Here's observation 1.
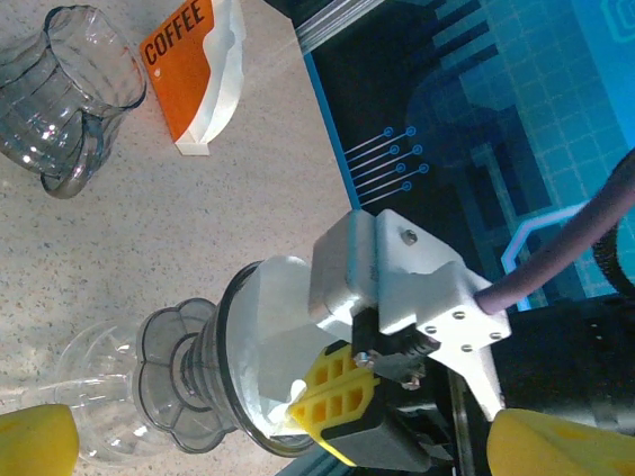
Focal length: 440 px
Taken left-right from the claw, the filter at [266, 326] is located 0.7 centimeters to the left.
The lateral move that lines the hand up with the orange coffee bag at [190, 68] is 9.4 centimeters to the left.
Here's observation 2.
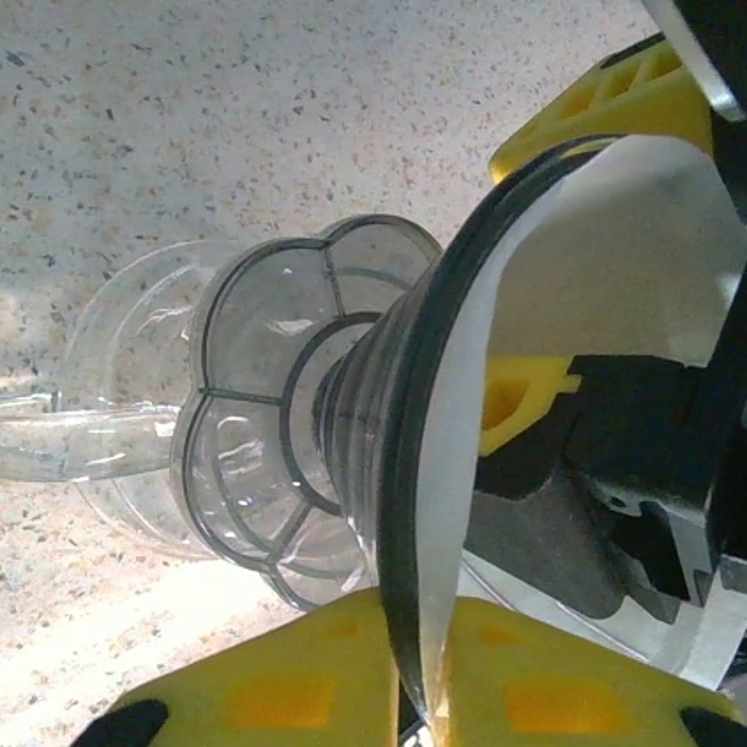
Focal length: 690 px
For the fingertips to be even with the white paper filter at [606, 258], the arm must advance 4.8 centimeters.
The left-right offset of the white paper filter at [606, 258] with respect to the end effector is 3.1 centimeters to the right.
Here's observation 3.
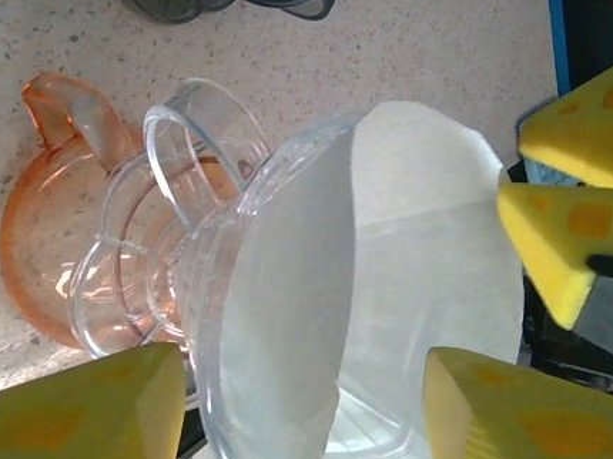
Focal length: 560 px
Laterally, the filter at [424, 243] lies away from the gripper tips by 3.6 centimeters to the right.
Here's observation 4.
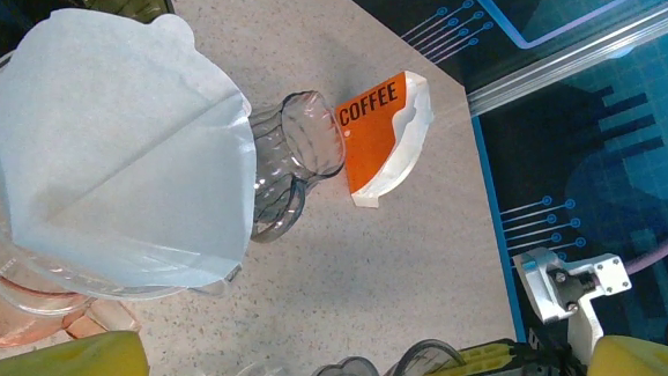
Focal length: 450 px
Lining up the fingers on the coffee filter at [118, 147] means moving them 8.8 centimeters to the left and 1.5 centimeters up.
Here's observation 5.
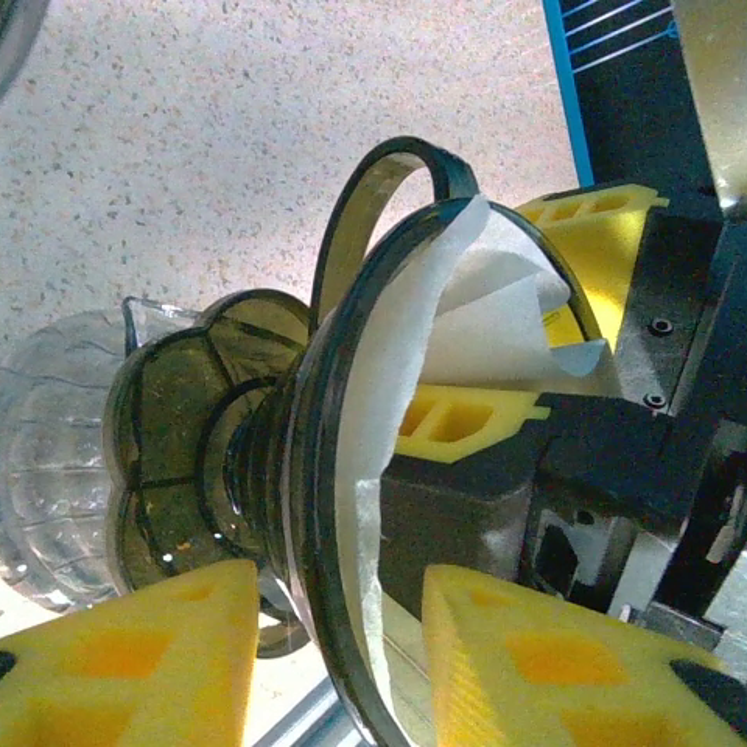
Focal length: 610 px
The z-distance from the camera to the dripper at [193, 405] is 15.0 centimeters.
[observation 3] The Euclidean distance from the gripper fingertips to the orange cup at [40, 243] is 18.7 centimeters.
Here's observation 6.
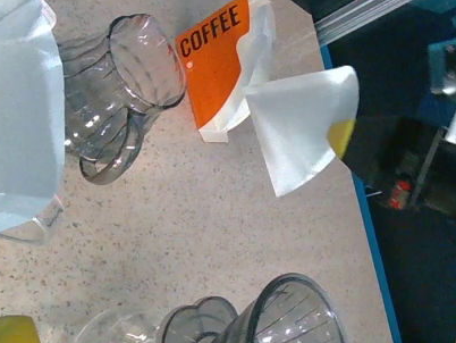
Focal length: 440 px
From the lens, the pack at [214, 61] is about 48.4 centimeters away.
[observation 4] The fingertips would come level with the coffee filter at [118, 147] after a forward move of 7.9 centimeters.
